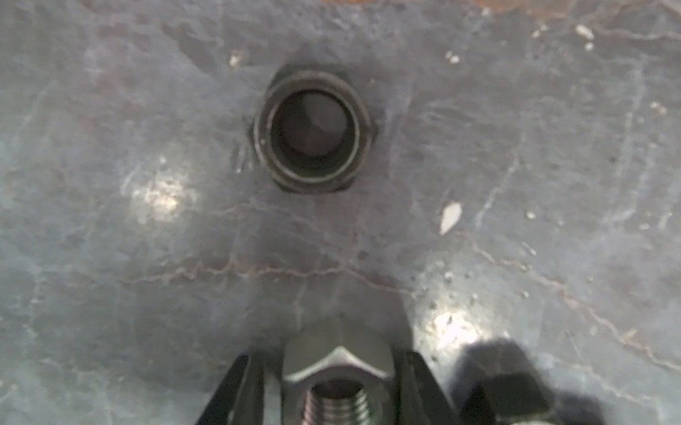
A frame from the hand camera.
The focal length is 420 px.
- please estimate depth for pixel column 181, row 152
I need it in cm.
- 8.4 centimetres
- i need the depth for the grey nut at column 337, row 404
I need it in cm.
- 10.3 centimetres
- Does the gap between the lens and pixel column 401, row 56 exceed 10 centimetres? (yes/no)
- no
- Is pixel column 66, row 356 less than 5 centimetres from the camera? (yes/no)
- no
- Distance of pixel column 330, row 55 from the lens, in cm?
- 7.8 centimetres
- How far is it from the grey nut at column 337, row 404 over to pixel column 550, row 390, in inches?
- 2.0 inches
